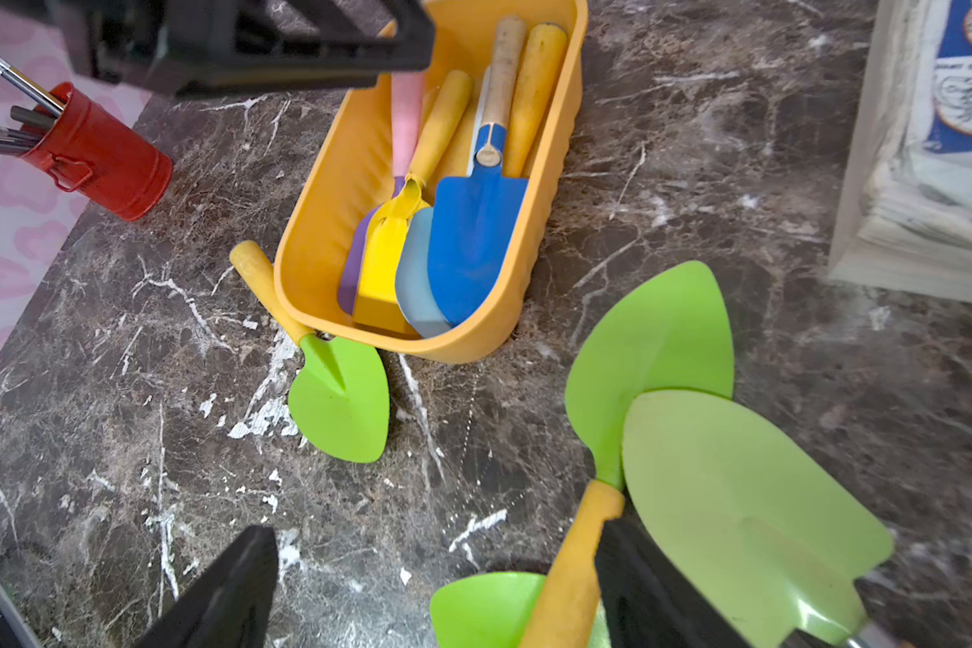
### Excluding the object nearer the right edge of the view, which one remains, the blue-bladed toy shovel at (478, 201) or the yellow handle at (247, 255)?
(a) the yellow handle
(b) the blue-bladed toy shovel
(a) the yellow handle

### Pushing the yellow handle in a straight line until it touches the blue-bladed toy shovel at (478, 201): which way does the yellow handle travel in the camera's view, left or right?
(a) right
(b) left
(a) right

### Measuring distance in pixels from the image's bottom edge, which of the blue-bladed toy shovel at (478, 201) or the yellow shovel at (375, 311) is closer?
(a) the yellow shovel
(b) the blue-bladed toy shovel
(a) the yellow shovel

